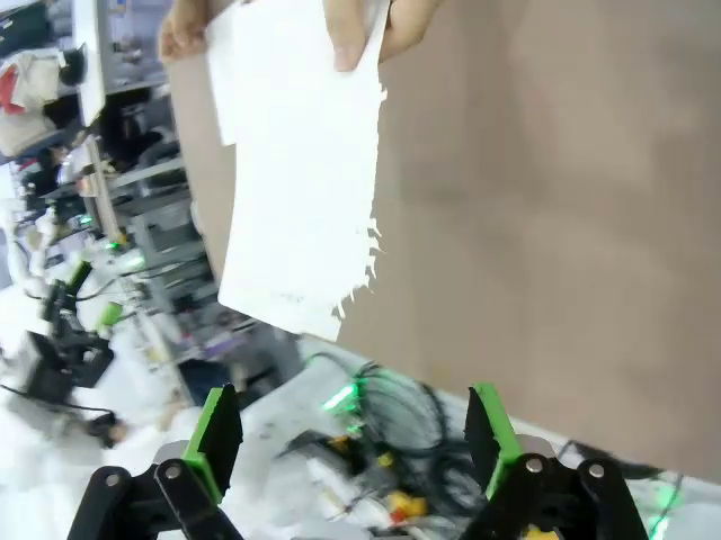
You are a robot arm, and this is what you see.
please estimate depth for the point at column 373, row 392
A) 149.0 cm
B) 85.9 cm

B

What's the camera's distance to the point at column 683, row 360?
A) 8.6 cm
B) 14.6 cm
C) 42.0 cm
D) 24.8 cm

D

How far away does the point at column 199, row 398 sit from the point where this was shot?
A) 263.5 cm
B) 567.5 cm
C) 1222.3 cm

A

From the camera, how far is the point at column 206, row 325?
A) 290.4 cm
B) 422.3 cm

A

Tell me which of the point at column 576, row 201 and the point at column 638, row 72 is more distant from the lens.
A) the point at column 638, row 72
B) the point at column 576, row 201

B

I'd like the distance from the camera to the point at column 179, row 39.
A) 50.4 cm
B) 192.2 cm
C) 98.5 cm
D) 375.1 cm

A

